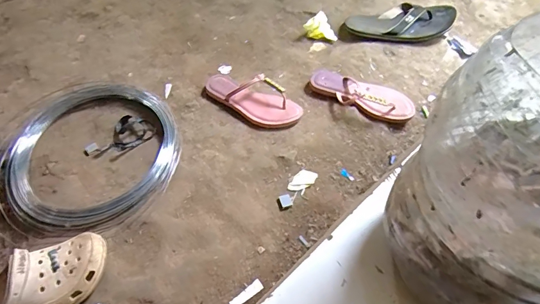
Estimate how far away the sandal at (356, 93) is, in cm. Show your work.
Endpoints: (310, 79), (415, 114)
Real span ≈ 24.0 cm
Apparent span = sqrt((415 - 310)^2 + (114 - 79)^2) = 111 px
Focal length ≈ 380 px
Distance from the camera = focal length * real span / apparent span = 380 * 24.0 / 111 = 82.2 cm
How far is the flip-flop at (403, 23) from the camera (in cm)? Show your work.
Endpoints: (346, 18), (452, 25)
Real span ≈ 26.7 cm
Apparent span = sqrt((452 - 346)^2 + (25 - 18)^2) = 106 px
Distance from the camera = focal length * real span / apparent span = 380 * 26.7 / 106 = 95.7 cm
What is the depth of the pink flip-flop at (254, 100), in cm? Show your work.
Endpoints: (217, 74), (296, 123)
Real span ≈ 20.4 cm
Apparent span = sqrt((296 - 217)^2 + (123 - 74)^2) = 93 px
Distance from the camera = focal length * real span / apparent span = 380 * 20.4 / 93 = 83.4 cm
